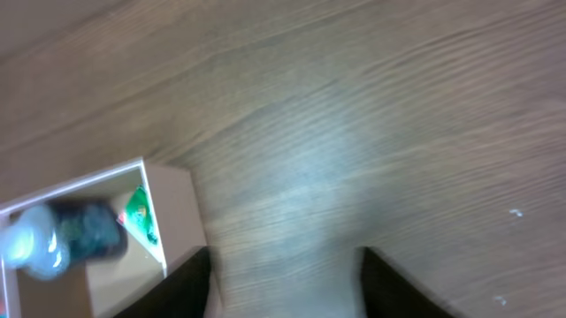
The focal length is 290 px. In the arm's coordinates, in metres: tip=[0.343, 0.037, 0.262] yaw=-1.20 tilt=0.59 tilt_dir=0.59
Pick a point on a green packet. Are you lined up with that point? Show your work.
Green packet: pixel (134, 217)
Where the gripper would land: (312, 216)
Gap right in the image ≈ -0.224 m
Gap up in the image ≈ -0.004 m
Image right, in the arm's axes = (cos(yaw), sin(yaw)) = (cos(-1.20), sin(-1.20)) = (0.362, -0.932)
Image up, in the arm's axes = (-sin(yaw), cos(yaw)) = (0.932, 0.362)
Move = gap right * image right + gap up * image up = -0.224 * (0.362, -0.932) + (-0.004) * (0.932, 0.362) = (-0.085, 0.207) m
Goal = tip + move = (0.343, 0.037) + (-0.085, 0.207) = (0.258, 0.244) m
Length of the move = sqrt((-0.085)^2 + 0.207^2) = 0.224 m
Lined up (within 0.02 m)? 0.224 >= 0.02, so no
